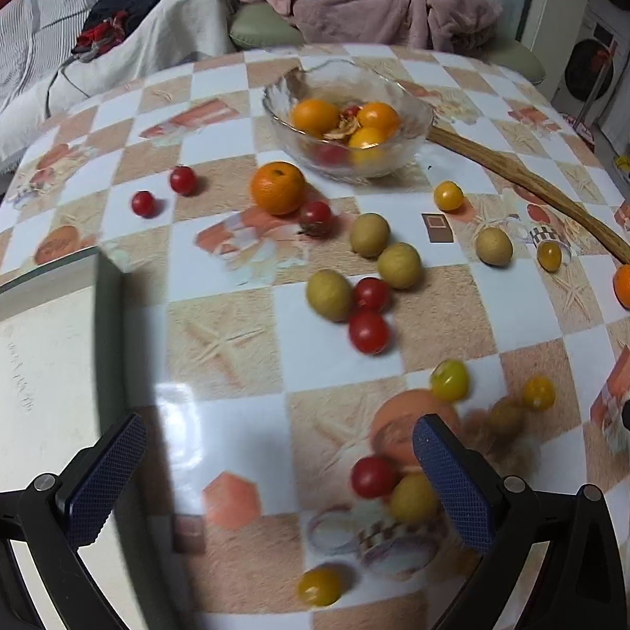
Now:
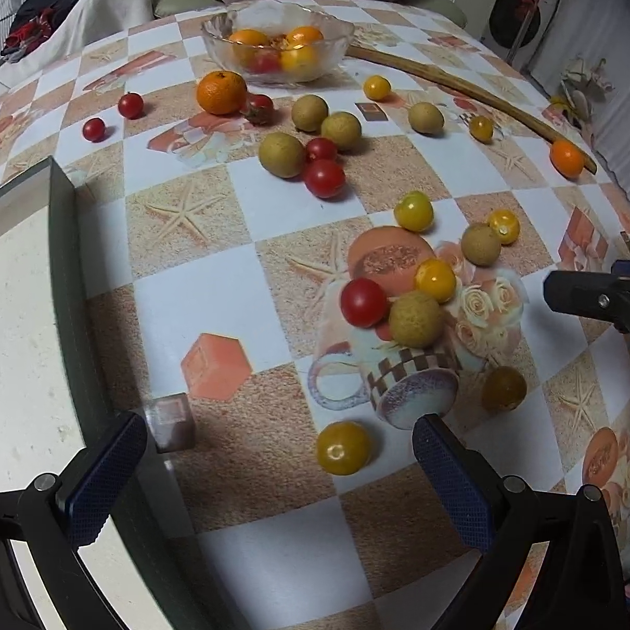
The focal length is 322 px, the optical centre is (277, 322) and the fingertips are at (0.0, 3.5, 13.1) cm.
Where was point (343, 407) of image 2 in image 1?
[333, 553]
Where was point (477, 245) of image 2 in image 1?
[506, 414]
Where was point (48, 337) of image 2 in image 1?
[89, 436]
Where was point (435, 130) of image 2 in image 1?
[501, 262]
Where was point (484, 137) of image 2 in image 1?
[551, 266]
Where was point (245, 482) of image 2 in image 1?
[239, 588]
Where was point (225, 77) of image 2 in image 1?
[283, 175]
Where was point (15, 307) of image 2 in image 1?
[58, 391]
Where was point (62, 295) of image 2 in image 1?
[103, 400]
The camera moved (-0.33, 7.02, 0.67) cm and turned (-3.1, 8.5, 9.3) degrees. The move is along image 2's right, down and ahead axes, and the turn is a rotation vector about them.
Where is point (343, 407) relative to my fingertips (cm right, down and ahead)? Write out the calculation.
Match in image 1: (333, 553)
Lens distortion: too large to triangulate
Estimated depth ≈ 13.6 cm
Right of the camera ≈ 2.9 cm
Down from the camera ≈ 3.8 cm
From the fingertips = (right, down, depth) - fingertips = (2.9, 3.8, 13.6) - (0.0, 3.5, 13.1) = (2.9, 0.3, 0.5) cm
Is that point where the fingertips would close? maybe
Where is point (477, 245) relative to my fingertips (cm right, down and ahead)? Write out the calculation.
Match in image 1: (506, 414)
Lens distortion: too large to triangulate
Estimated depth ≈ 14.5 cm
Right of the camera ≈ 10.7 cm
Down from the camera ≈ -4.1 cm
From the fingertips = (right, down, depth) - fingertips = (10.7, -4.1, 14.5) - (0.0, 3.5, 13.1) = (10.7, -7.6, 1.4) cm
Is that point where the fingertips would close? no
